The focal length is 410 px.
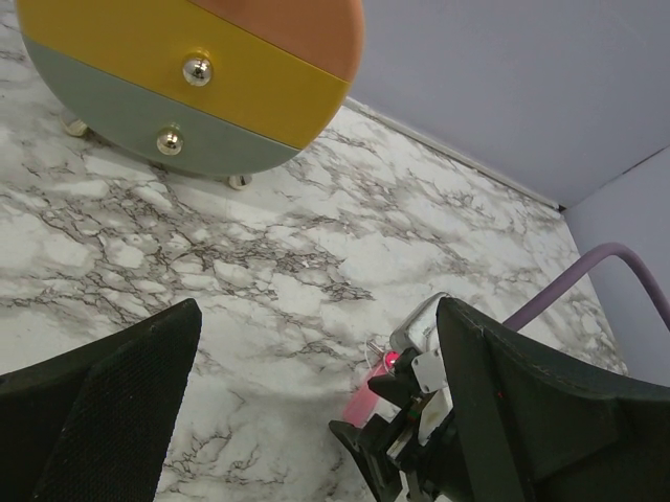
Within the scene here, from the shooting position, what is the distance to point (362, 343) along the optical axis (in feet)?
1.42

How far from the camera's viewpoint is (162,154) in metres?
0.37

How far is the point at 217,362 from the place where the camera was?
0.34m

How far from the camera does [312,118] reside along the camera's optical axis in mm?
350

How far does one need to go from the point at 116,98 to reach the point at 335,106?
17.3 centimetres

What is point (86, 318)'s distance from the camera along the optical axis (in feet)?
1.00

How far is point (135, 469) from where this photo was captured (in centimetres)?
9.9

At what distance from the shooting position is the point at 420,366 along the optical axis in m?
0.22

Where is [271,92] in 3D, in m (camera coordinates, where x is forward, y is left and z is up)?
(0.324, 0.053, 0.130)

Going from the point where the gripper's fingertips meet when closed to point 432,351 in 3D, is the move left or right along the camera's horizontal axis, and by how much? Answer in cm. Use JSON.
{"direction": "right", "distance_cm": 5.7}

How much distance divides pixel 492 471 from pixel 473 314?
42 mm

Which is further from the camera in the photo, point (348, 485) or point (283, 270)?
point (283, 270)

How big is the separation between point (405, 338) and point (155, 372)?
0.14 metres

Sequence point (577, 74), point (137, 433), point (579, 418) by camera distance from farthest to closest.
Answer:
point (577, 74)
point (137, 433)
point (579, 418)

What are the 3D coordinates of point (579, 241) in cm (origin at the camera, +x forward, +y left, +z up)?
(90.3, -53.3, 3.4)

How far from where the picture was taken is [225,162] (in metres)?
0.39

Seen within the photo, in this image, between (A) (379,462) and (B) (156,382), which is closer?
(B) (156,382)

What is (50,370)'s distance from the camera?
3.22 inches

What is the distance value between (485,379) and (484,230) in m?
0.62

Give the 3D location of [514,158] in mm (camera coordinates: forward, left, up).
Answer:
(811, -349, 195)

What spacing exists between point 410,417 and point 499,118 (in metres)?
0.63

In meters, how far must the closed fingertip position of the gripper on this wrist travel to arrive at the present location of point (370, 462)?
0.16

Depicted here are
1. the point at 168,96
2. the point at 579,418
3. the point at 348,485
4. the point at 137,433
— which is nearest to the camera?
the point at 579,418

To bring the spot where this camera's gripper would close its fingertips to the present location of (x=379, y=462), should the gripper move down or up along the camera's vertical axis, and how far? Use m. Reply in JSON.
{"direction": "down", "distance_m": 0.109}

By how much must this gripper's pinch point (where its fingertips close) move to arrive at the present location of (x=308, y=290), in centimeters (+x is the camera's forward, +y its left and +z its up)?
(27.9, 2.5, -1.7)

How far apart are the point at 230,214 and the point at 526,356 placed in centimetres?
37.0

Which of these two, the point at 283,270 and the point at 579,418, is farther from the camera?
the point at 283,270
